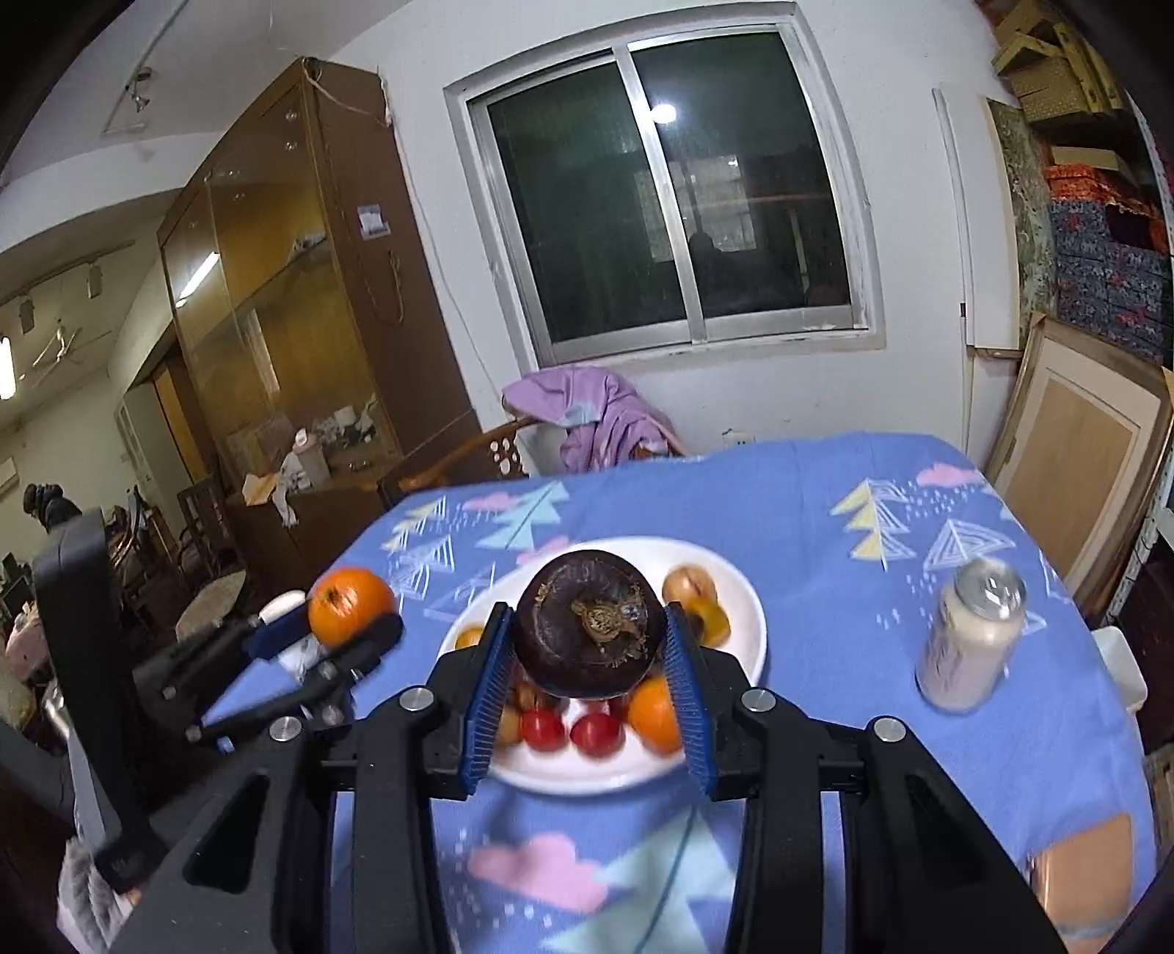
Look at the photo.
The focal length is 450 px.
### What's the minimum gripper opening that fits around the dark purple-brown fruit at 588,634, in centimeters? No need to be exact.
4 cm

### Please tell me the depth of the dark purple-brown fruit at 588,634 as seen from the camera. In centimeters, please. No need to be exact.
11 cm

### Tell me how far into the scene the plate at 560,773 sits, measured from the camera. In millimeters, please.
255 mm

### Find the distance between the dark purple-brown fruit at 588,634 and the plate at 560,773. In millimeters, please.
205 mm

